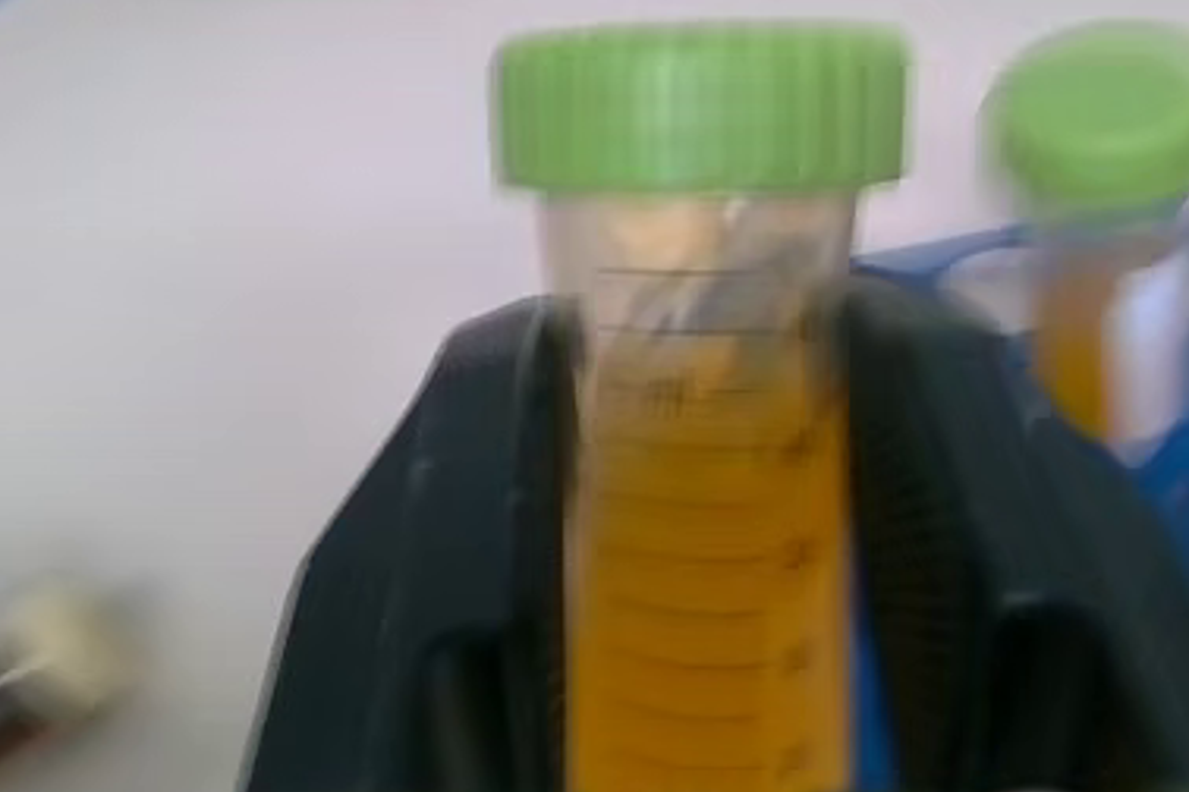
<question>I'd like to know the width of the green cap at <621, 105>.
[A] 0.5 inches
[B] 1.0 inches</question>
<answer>A</answer>
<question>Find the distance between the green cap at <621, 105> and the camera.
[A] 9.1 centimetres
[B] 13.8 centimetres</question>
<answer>A</answer>
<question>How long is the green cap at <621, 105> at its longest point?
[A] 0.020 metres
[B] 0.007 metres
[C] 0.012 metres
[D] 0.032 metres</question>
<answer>D</answer>
